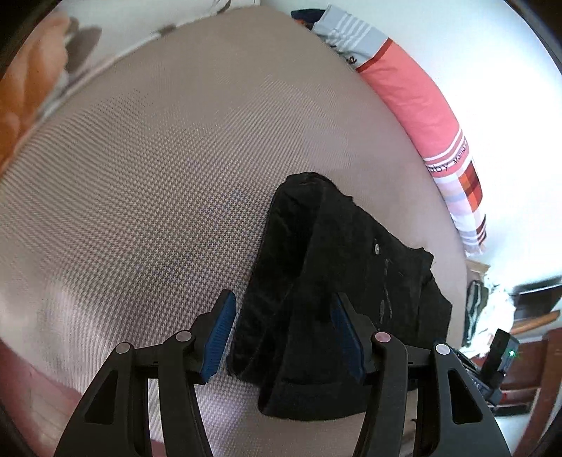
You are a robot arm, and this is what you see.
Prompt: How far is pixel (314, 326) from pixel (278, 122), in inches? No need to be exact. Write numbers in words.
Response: seven inches

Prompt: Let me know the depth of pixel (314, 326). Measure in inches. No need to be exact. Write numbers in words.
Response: five inches

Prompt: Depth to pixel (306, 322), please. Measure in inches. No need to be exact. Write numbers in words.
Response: four inches

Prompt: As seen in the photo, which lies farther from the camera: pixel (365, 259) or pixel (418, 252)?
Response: pixel (418, 252)

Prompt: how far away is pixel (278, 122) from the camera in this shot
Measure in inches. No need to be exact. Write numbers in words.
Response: eight inches

